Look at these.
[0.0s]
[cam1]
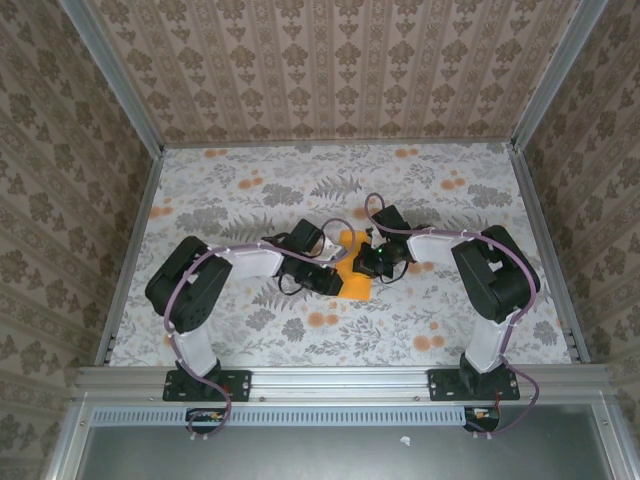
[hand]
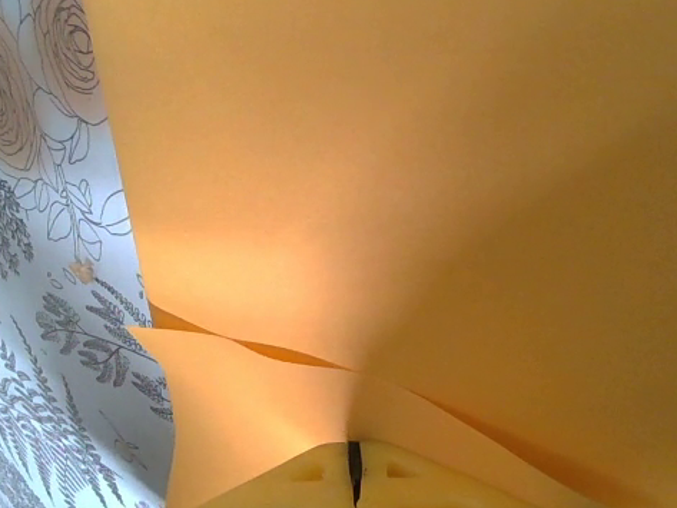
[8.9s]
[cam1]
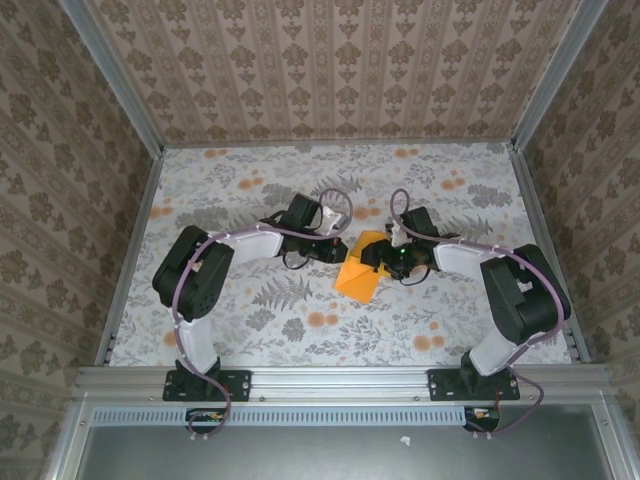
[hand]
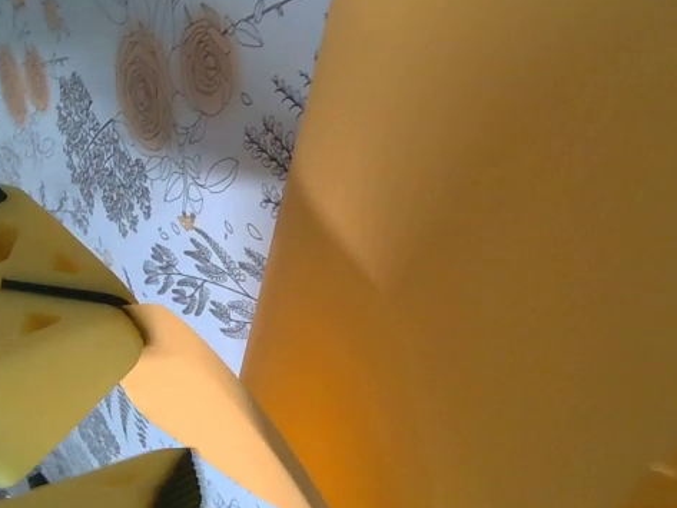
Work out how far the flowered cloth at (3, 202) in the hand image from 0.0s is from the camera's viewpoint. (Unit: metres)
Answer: Its depth is about 0.149 m.
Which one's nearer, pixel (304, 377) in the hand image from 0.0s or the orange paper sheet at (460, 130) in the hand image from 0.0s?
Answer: Closer: the orange paper sheet at (460, 130) in the hand image from 0.0s
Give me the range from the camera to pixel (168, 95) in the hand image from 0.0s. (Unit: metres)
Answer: Its depth is about 0.087 m.
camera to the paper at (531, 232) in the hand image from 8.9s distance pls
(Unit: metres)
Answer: Roughly 0.098 m from the viewpoint.
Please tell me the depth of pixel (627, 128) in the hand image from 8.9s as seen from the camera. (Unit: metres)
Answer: Depth: 0.083 m.
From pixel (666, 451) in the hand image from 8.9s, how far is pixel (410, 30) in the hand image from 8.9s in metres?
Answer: My estimate is 0.086 m.
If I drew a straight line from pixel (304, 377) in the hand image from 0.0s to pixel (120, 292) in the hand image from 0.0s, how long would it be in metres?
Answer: Around 0.056 m.
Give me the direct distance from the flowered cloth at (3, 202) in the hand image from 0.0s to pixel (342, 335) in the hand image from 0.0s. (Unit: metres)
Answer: It's about 0.114 m.
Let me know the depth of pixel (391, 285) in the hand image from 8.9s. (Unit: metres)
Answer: The depth is 0.124 m.
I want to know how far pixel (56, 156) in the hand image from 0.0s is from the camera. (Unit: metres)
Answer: The camera is 0.121 m from pixel (56, 156) in the hand image from 0.0s.
